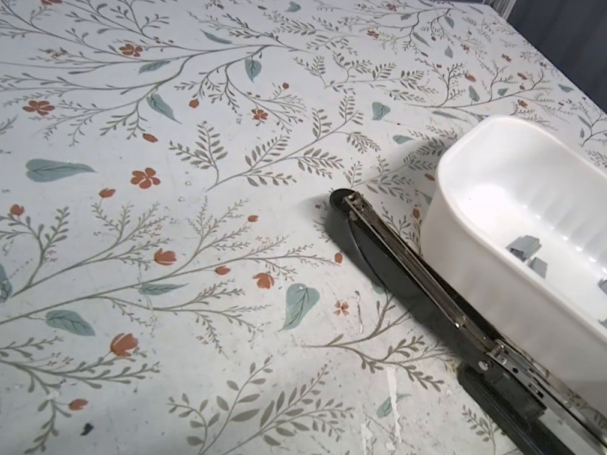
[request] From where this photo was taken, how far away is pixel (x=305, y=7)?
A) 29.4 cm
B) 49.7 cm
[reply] B) 49.7 cm
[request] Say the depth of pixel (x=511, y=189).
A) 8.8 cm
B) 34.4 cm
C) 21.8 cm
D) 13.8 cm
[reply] B) 34.4 cm
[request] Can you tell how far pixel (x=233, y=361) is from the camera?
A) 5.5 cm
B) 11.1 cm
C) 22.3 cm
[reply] C) 22.3 cm
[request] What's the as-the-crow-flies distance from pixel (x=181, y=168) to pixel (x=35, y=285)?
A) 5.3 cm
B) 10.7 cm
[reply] B) 10.7 cm
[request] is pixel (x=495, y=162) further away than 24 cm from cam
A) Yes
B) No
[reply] A) Yes
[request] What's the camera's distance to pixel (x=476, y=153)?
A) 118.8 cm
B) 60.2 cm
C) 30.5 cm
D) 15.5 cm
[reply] C) 30.5 cm
